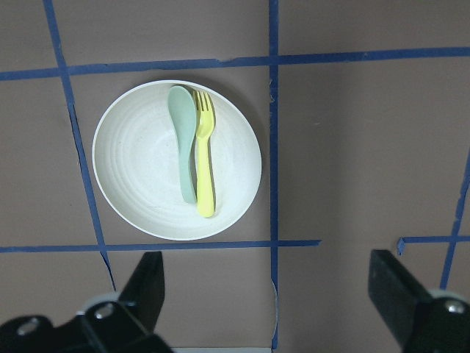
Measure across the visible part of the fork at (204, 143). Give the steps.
True span ≈ 15.5 cm
Edge pixels: (203, 92), (207, 216)
Span in the image = √((207 - 203)² + (216 - 92)²) = 124 px
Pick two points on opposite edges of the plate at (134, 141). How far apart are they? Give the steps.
True span ≈ 19.9 cm
Edge pixels: (92, 160), (261, 160)
Span in the image = 261 - 92 = 169 px
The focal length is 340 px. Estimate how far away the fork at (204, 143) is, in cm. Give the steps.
Distance = focal length × true span / span in the image = 340 × 15.5 / 124 = 42.5 cm
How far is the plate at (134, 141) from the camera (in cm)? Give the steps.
Distance = focal length × true span / span in the image = 340 × 19.9 / 169 = 40.0 cm
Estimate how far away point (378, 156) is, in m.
0.416
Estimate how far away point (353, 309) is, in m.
0.503
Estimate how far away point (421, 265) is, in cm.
47.2
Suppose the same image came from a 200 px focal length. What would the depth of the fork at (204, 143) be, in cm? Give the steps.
Distance = focal length × true span / span in the image = 200 × 15.5 / 124 = 25.0 cm
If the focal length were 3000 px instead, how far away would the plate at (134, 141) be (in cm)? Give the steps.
Distance = focal length × true span / span in the image = 3000 × 19.9 / 169 = 353.3 cm
